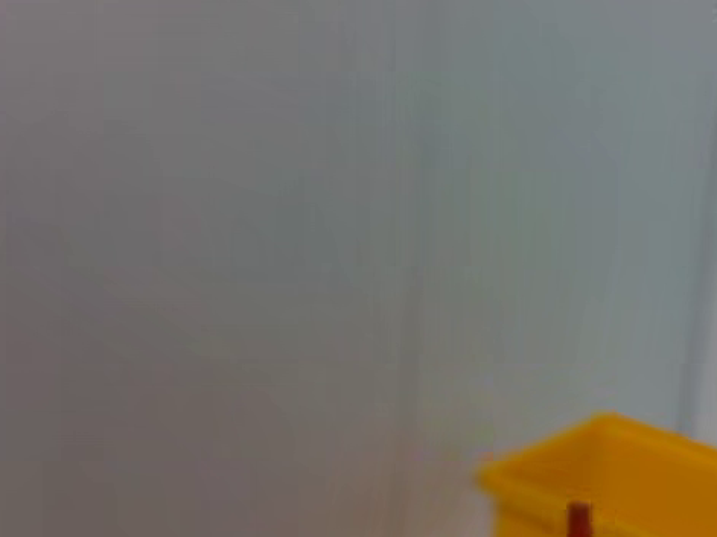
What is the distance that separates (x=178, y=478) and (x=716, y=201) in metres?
0.55

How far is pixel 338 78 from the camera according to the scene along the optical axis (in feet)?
1.46

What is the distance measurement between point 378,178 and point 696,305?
0.43 m

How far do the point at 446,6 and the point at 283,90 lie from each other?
0.13 metres

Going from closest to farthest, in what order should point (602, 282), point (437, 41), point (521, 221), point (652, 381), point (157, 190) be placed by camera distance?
point (157, 190) → point (437, 41) → point (521, 221) → point (602, 282) → point (652, 381)

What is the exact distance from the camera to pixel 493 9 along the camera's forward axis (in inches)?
20.92

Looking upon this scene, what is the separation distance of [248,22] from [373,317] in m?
0.17

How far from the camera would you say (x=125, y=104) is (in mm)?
357

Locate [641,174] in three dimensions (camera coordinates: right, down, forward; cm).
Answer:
(22.1, -7.4, 71.7)

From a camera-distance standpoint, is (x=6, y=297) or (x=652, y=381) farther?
(x=652, y=381)

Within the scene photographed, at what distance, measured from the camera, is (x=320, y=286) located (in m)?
0.46

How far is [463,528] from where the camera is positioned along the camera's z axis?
60.4 cm

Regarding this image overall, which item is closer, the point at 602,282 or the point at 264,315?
the point at 264,315

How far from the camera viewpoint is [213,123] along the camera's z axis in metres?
0.39

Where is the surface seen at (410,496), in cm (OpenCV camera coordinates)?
(3.1, 13.4, 55.0)

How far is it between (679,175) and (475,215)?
300 mm

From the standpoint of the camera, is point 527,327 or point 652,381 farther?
point 652,381

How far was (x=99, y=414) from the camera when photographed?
37.4cm

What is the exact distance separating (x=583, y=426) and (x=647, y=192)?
267mm

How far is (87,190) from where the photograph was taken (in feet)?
1.15

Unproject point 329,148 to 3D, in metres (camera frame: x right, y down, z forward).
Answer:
(-0.014, -0.058, 0.447)

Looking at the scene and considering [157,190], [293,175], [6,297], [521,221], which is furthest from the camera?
[521,221]

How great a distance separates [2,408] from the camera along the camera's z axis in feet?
1.12
